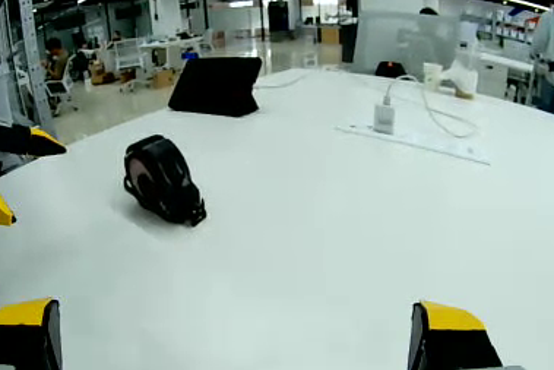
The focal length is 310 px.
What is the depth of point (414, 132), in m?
0.518
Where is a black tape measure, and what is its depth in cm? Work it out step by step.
Pixel: (160, 182)
Edges: (140, 140), (177, 223)
Apparent size = sqrt((177 - 140)^2 + (223 - 140)^2) = 91 px
Actual size ≈ 9.9 cm
Distance from the camera = focal length * actual size / apparent size = 310 * 9.9 / 91 = 33.7 cm
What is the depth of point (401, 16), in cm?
106.4
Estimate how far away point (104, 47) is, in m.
4.926
